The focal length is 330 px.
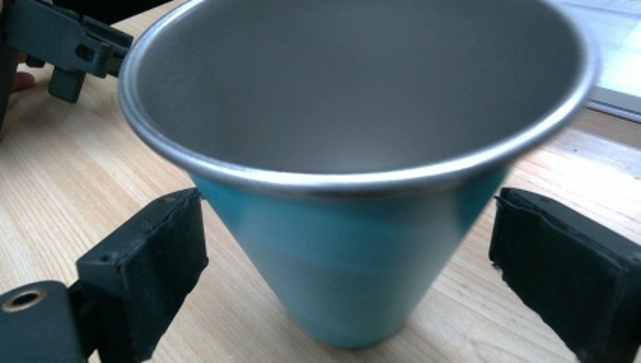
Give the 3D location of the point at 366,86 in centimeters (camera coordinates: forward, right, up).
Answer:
(11.9, 1.7, 3.4)

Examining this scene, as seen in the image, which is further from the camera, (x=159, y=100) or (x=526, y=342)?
(x=526, y=342)

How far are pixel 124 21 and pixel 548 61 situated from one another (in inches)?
17.40

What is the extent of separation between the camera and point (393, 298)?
87mm

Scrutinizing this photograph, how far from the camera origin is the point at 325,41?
0.113 m

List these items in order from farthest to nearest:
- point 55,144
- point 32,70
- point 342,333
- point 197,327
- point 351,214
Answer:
point 32,70 → point 55,144 → point 197,327 → point 342,333 → point 351,214

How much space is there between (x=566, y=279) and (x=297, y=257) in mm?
58

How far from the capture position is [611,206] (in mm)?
164

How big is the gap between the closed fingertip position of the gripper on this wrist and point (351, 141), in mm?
21

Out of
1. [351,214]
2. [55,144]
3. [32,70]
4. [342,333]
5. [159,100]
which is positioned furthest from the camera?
[32,70]

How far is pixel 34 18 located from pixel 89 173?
91 mm

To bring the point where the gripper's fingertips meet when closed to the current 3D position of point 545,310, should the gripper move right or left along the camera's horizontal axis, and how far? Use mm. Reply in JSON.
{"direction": "right", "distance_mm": 44}

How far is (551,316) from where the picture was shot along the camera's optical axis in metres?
0.075

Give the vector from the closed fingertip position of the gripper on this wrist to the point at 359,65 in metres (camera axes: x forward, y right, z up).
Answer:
(0.004, 0.005, 0.047)

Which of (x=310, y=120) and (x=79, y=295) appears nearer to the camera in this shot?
(x=79, y=295)

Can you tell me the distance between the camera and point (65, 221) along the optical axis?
0.187 metres

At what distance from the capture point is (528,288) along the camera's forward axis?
0.081 m

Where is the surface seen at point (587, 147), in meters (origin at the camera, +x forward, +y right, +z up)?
(0.191, 0.157, 0.020)

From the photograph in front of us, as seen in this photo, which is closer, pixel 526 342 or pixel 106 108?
pixel 526 342

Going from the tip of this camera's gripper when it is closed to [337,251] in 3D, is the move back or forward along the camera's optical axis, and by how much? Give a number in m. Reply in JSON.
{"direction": "back", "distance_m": 0.052}

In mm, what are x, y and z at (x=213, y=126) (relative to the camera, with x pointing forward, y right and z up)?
(85, -27, 14)

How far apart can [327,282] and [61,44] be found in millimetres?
220

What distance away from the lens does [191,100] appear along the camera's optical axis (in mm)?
90

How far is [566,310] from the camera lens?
71 millimetres

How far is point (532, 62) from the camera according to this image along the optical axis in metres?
0.073

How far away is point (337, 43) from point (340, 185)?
8.9cm

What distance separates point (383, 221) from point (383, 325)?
71 mm
